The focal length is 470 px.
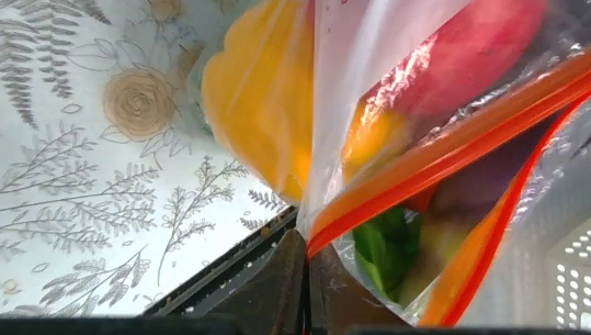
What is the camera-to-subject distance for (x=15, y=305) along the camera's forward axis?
10.29 inches

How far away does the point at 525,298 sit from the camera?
1.759ft

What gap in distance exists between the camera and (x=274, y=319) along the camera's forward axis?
7.8 cm

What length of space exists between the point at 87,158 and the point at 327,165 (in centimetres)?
18.2

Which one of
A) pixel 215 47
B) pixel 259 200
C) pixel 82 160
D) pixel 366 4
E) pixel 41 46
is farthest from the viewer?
pixel 259 200

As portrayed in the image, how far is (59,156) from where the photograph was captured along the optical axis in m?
0.26

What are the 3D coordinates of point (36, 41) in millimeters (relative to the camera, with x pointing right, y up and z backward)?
(-130, 63, -242)

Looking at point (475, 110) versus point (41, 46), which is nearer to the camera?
point (475, 110)

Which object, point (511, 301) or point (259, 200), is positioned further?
point (511, 301)

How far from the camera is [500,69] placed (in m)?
0.14

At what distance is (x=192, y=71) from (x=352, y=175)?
0.18 meters

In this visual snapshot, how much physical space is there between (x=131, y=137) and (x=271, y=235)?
12.0 cm

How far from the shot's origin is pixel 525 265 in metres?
0.52

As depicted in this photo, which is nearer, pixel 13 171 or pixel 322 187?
pixel 322 187

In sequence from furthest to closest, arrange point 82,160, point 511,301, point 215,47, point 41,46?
point 511,301 > point 215,47 > point 82,160 > point 41,46

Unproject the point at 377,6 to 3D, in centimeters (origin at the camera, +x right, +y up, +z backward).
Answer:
(2.2, 4.3, -12.6)

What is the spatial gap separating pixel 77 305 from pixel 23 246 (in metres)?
0.05

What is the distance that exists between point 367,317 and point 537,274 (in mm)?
542

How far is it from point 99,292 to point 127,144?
0.09m

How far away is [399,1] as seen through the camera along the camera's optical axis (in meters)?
0.13

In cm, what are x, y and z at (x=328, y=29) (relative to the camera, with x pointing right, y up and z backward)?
(0.9, 3.9, -13.3)

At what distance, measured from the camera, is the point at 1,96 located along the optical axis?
23.9cm

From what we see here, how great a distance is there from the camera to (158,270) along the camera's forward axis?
300 millimetres
